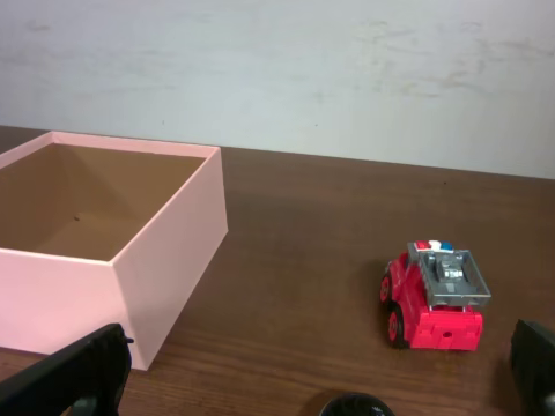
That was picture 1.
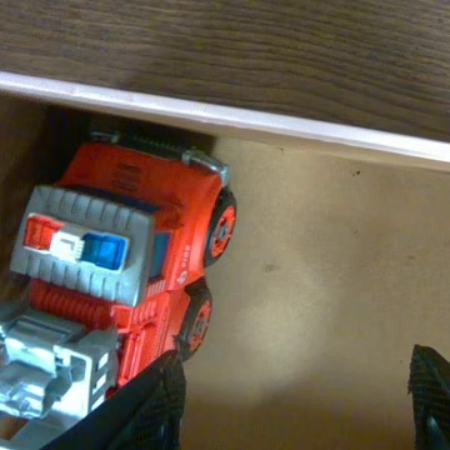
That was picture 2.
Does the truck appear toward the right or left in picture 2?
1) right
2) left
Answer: 2) left
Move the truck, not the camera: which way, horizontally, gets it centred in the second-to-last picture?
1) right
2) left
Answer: 2) left
